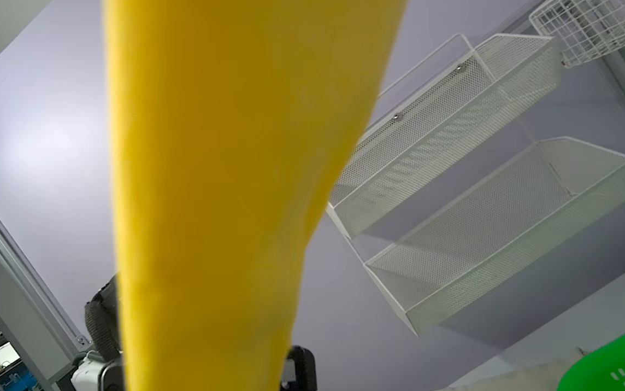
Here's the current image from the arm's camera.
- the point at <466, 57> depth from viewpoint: 0.66 m.
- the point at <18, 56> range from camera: 0.62 m.
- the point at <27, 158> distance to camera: 0.62 m.
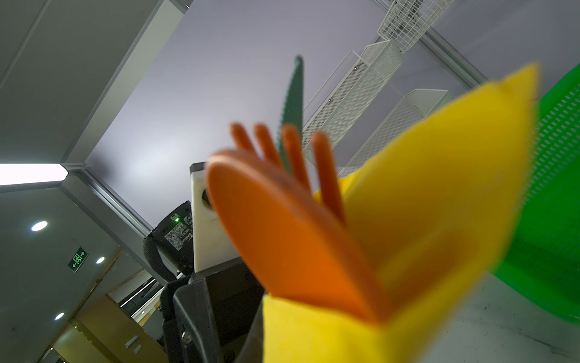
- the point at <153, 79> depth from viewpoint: 0.68 m.
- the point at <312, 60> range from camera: 0.63 m.
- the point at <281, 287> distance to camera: 0.08 m.
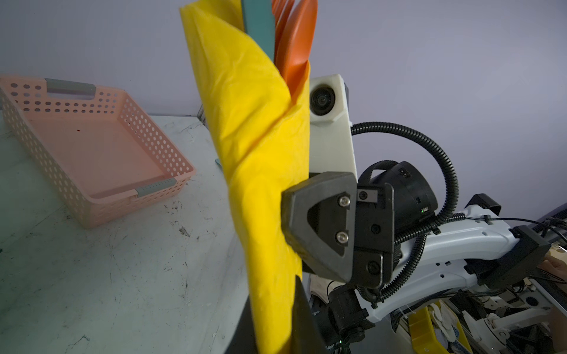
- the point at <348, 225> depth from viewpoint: 0.13 m.
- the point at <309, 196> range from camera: 0.09 m.
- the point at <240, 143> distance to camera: 0.06 m.
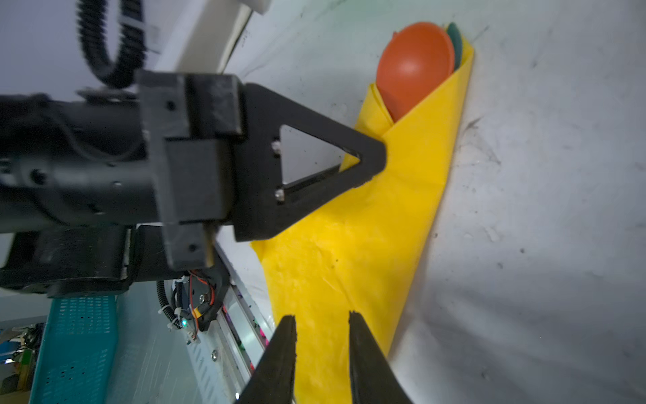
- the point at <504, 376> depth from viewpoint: 0.09 m.
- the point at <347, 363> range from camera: 0.13 m.
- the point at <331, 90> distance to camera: 0.19 m.
